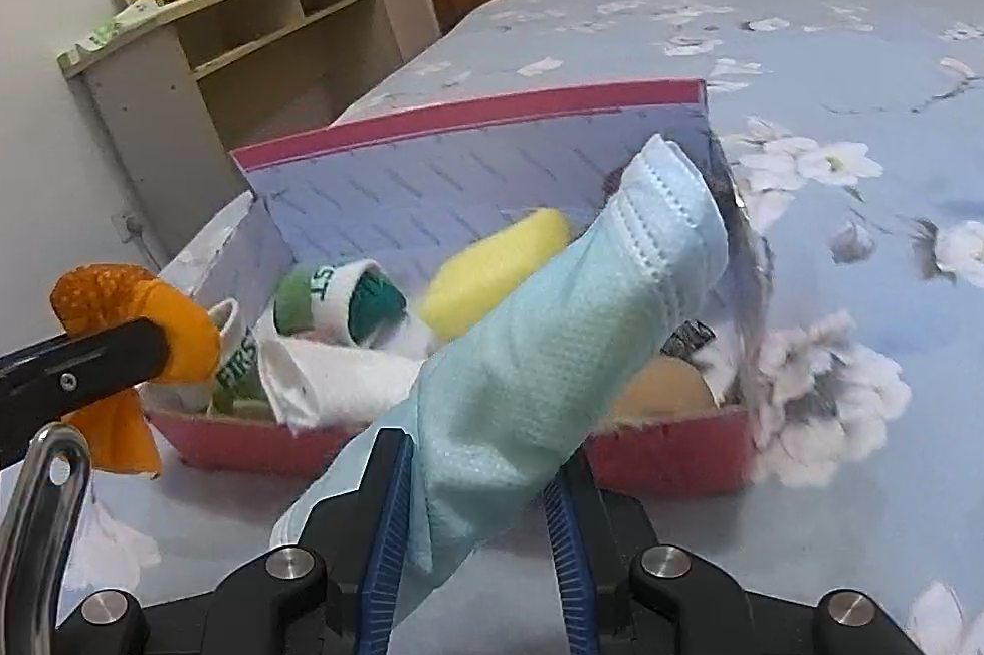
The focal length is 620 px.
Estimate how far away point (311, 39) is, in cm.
215.1
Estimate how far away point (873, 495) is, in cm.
17.9
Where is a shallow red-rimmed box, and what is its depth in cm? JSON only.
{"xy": [406, 190], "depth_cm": 35.1}
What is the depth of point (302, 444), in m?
0.238
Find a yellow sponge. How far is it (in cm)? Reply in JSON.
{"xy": [472, 280], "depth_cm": 28.2}
